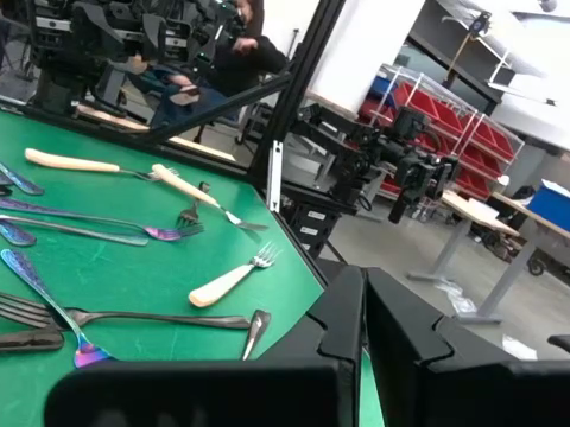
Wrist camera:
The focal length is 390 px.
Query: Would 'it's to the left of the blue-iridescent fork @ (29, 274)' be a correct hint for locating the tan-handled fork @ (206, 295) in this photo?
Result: no
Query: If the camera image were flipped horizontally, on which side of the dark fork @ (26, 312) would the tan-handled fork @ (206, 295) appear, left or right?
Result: left
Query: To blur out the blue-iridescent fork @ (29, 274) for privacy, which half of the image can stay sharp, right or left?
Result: right
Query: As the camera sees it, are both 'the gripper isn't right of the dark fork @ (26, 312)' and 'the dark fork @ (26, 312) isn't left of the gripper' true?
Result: no
